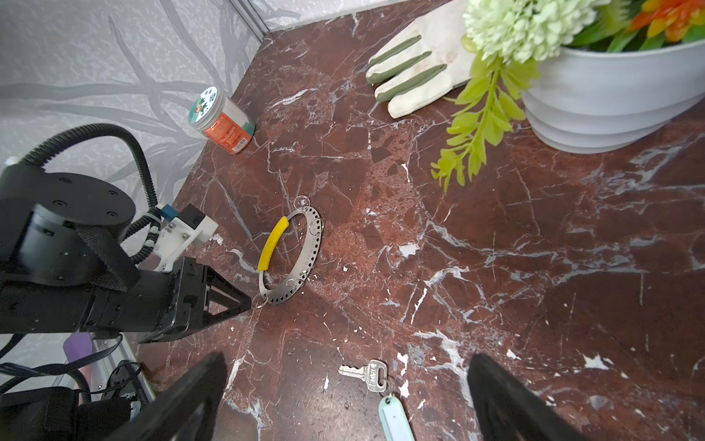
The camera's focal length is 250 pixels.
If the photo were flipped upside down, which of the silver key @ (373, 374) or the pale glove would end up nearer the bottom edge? the pale glove
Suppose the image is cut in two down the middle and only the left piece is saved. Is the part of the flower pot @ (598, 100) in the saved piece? no
